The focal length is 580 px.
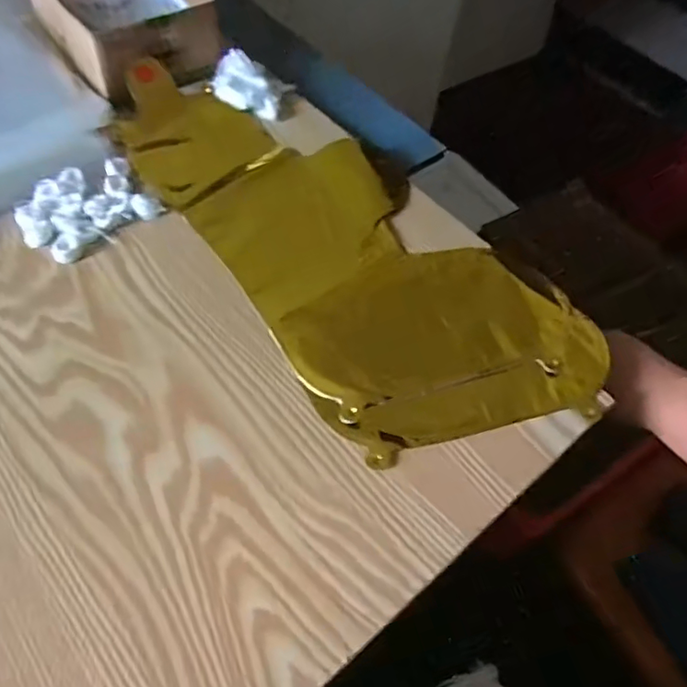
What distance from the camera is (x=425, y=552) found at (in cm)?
34.4

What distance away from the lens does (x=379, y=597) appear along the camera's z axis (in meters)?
0.33

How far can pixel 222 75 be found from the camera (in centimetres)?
57.1

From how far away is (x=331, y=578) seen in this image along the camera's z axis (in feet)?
1.09

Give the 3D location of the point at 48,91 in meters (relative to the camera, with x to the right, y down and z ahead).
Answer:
(-0.282, -0.241, 0.550)

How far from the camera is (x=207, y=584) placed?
32.8 cm

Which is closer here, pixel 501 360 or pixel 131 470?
pixel 131 470

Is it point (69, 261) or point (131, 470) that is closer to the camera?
point (131, 470)

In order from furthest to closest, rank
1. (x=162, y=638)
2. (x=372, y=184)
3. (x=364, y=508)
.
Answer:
1. (x=372, y=184)
2. (x=364, y=508)
3. (x=162, y=638)

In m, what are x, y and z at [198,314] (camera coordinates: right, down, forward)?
(-0.108, -0.022, 0.431)

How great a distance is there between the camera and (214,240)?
0.47 m

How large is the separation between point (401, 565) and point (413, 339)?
157mm

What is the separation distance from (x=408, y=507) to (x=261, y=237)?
24.4 cm

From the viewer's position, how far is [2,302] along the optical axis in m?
0.43

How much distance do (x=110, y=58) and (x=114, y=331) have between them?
27.1 cm

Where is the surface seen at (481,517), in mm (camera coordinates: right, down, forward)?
(85, 108, 357)

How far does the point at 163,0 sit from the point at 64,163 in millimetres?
228

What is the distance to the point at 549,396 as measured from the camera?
1.338ft

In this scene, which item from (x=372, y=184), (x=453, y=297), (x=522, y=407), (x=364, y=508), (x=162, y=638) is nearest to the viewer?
(x=162, y=638)

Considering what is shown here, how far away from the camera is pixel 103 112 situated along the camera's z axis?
1.804 ft

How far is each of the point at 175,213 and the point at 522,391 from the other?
314 mm

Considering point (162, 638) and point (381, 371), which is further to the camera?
point (381, 371)

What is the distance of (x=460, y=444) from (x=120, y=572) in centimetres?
22.3
